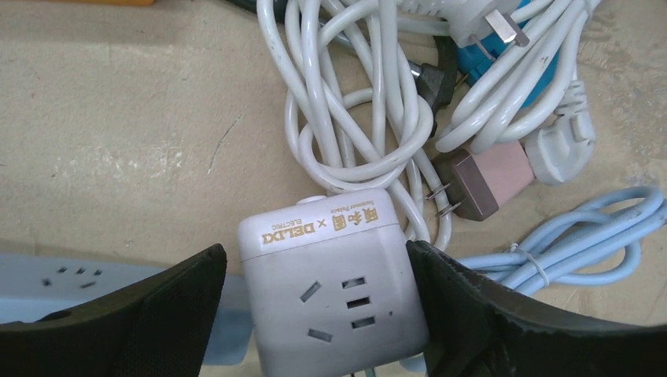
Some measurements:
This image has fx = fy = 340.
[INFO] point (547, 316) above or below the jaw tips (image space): below
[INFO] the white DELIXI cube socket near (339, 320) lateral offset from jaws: right: 0.8 centimeters
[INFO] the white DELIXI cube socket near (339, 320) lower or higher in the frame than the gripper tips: lower
